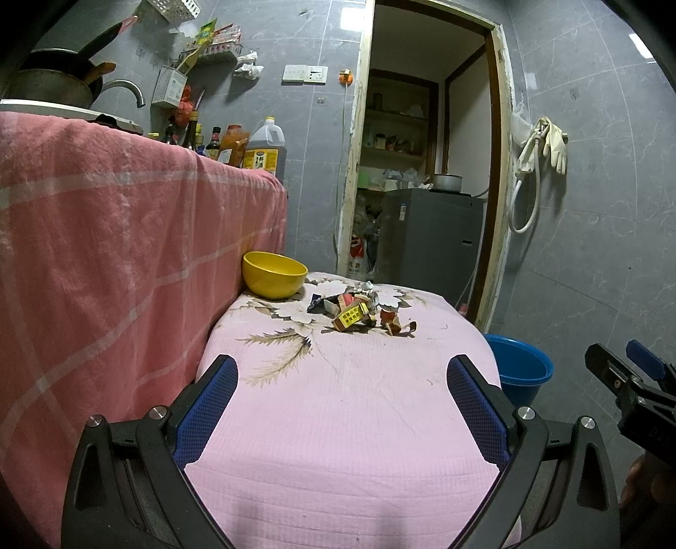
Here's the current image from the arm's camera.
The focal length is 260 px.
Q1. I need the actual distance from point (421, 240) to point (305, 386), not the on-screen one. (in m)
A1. 1.227 m

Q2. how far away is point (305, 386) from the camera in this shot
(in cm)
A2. 27.9 cm

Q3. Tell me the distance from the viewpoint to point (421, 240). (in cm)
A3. 134.8 cm

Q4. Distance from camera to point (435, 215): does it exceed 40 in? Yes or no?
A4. yes

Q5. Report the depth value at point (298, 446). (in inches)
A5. 7.7 in

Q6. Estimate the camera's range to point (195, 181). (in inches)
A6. 9.0 in

